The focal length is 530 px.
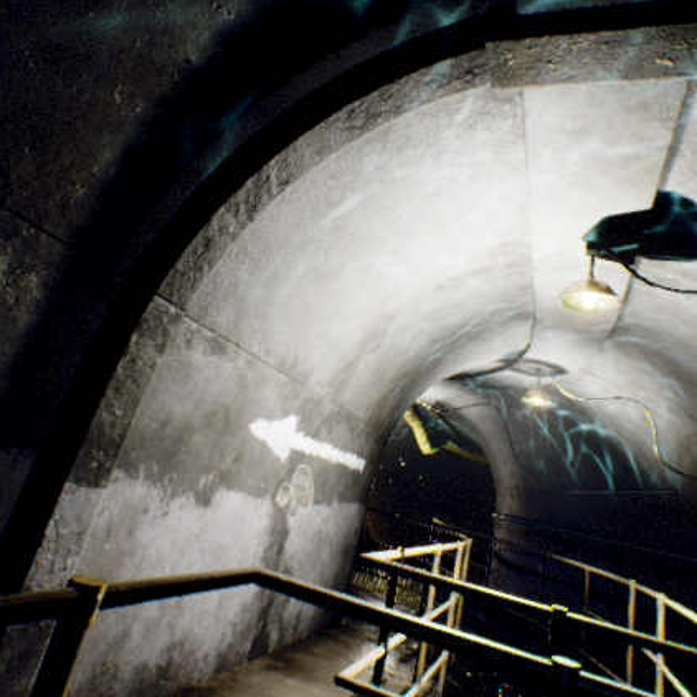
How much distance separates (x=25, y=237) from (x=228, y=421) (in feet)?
6.62

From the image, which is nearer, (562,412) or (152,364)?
(152,364)

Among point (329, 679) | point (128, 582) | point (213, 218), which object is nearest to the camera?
point (128, 582)

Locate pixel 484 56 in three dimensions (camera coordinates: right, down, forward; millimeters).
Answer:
(674, -1442, 2451)

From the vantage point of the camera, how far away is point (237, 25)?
2.21 meters

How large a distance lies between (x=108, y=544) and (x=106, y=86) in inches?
92.9

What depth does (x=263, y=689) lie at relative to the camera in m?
4.26

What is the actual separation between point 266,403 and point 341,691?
2392 millimetres

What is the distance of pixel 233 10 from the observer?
2154mm

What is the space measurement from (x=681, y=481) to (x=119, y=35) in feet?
27.5

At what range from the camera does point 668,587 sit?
25.5 feet

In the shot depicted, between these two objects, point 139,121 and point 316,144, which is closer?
point 139,121

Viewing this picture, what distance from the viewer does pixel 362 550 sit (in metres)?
18.3

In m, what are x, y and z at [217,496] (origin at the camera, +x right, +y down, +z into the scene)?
(-0.93, 1.03, 3.93)

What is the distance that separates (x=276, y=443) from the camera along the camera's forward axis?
459cm

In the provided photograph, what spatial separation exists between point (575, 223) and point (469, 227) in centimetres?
82

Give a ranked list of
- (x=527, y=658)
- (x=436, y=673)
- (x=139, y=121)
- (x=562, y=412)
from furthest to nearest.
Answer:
1. (x=562, y=412)
2. (x=436, y=673)
3. (x=139, y=121)
4. (x=527, y=658)

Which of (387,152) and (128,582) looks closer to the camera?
(128,582)

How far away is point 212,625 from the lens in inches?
163

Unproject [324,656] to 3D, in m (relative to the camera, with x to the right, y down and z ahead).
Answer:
(-0.22, 2.85, 5.35)

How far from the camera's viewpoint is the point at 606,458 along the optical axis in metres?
9.13

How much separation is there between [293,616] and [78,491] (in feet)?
11.8

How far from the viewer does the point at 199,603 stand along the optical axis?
3.95m
